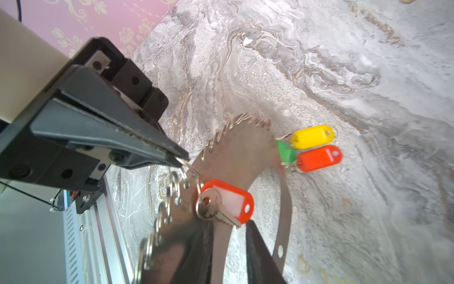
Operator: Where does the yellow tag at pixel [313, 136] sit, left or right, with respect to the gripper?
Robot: It's right for the yellow tag at pixel [313, 136].
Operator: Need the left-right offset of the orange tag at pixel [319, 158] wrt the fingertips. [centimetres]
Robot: It comes to 10.3 centimetres to the right.
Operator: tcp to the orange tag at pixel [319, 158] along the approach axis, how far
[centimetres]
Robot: Approx. 8.5 centimetres.
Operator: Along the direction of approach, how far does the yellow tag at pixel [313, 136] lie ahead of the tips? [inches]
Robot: Approximately 4.0 inches.
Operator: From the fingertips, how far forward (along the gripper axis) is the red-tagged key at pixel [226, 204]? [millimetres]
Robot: Around 9 millimetres forward.
